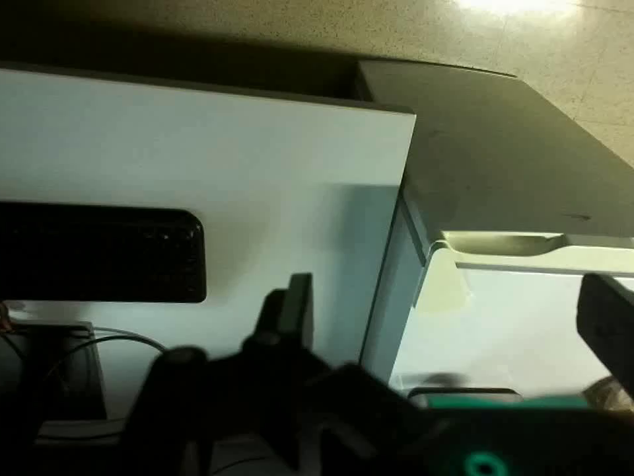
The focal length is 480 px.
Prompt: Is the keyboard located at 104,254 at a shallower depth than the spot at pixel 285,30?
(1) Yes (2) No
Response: (1) Yes

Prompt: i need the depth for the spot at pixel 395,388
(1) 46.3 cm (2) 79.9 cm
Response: (2) 79.9 cm

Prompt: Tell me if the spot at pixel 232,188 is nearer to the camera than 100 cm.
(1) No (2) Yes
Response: (2) Yes

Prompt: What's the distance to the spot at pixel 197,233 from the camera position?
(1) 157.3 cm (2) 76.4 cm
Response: (2) 76.4 cm

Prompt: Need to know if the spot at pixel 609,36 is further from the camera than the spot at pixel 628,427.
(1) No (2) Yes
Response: (2) Yes

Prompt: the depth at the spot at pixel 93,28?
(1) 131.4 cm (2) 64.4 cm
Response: (1) 131.4 cm

